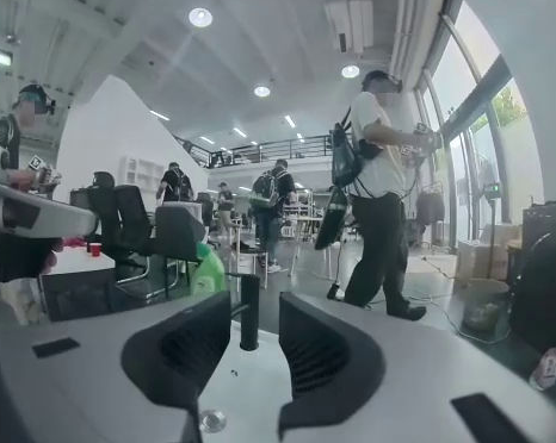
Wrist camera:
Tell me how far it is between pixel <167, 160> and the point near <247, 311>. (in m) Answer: approx 4.64 metres
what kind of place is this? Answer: A large open-plan office or workshop
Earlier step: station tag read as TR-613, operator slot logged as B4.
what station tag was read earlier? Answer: TR-613
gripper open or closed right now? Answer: It's open, with a clear gap between the jaws.
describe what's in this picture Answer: A wrist-level view past two black gripper jaws into a bright indoor workspace, with several people wearing backpacks and headgear, office chairs, tables and a green bottle.
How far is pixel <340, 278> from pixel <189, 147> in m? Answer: ~7.50 metres
